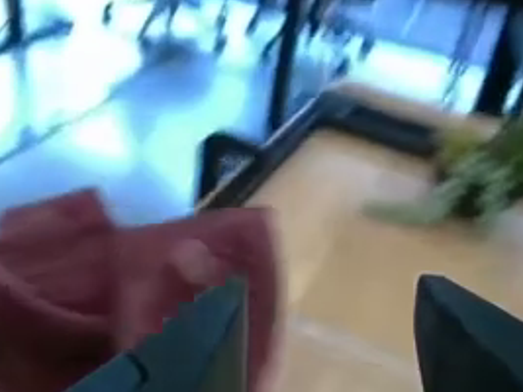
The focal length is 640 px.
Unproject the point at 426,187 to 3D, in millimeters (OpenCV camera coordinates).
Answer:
(184, -10, 711)

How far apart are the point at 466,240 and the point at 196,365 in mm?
606

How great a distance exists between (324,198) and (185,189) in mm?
1561

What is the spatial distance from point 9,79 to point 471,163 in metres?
2.465

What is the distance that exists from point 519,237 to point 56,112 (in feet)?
7.141

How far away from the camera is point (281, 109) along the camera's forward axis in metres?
2.556

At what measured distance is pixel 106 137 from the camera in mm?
2405

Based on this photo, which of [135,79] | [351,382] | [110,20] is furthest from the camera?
[110,20]

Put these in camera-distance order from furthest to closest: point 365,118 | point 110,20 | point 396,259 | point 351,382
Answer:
point 110,20, point 365,118, point 396,259, point 351,382

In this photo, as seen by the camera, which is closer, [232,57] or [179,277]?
[179,277]

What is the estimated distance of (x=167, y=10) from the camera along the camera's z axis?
3380 mm

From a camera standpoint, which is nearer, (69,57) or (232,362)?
(232,362)

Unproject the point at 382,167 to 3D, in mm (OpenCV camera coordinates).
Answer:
(140, -33, 735)

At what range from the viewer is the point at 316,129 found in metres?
0.786

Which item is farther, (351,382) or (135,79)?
(135,79)

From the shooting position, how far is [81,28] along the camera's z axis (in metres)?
3.238

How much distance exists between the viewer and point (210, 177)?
2.288 feet

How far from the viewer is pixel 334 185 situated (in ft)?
2.260

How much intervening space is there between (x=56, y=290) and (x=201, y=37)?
3.220m

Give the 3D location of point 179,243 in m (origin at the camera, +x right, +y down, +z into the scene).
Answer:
(-0.033, 0.019, 0.254)

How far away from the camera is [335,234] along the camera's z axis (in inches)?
24.34

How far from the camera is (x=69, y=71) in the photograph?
2815 millimetres

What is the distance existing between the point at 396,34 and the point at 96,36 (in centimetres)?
165.7
